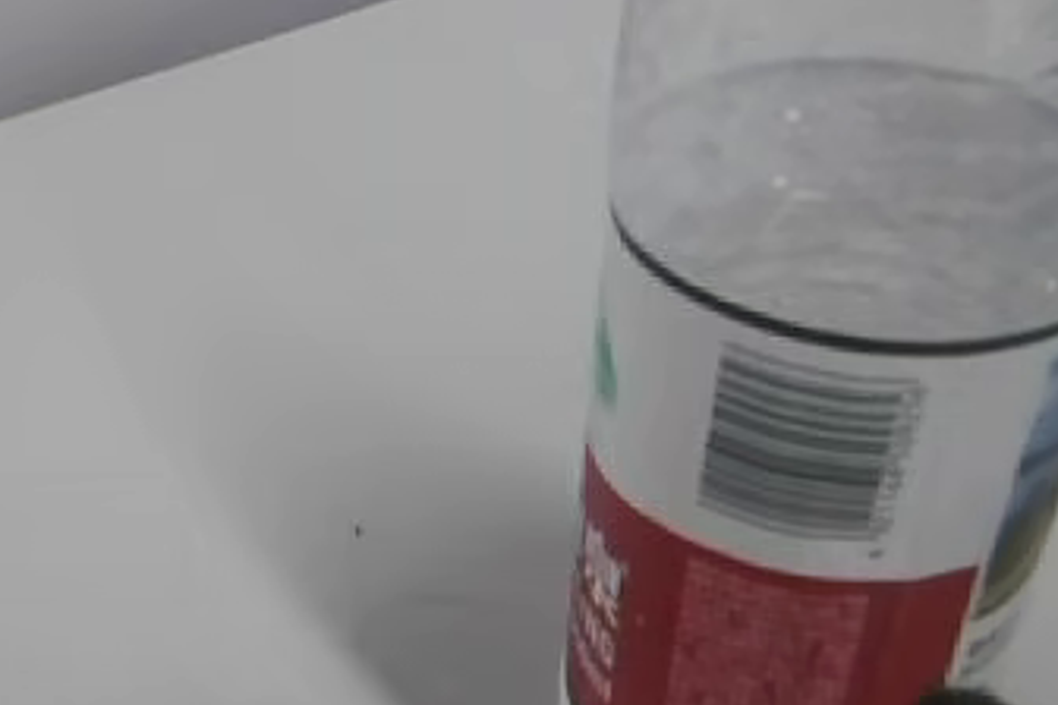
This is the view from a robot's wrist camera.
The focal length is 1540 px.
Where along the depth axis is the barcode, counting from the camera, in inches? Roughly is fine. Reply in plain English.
About 7 inches from the camera.
